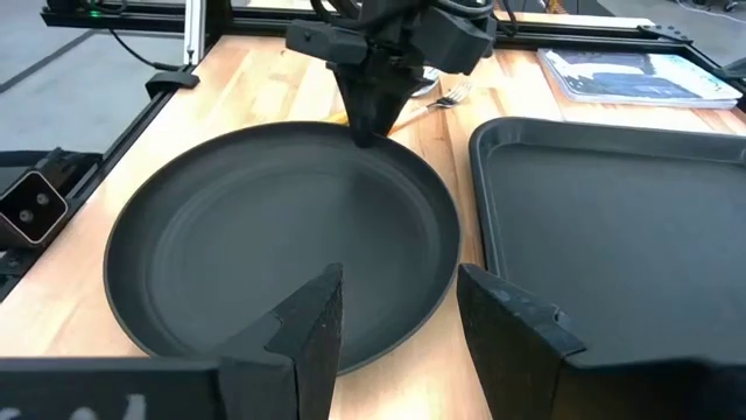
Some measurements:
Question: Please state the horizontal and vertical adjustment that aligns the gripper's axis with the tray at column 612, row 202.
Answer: The alignment correction needed for the tray at column 612, row 202 in the end effector's frame is 221 millimeters to the right and 61 millimeters down.

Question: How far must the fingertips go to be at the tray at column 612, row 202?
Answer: From the end effector fingertips to the tray at column 612, row 202 it is 334 millimeters.

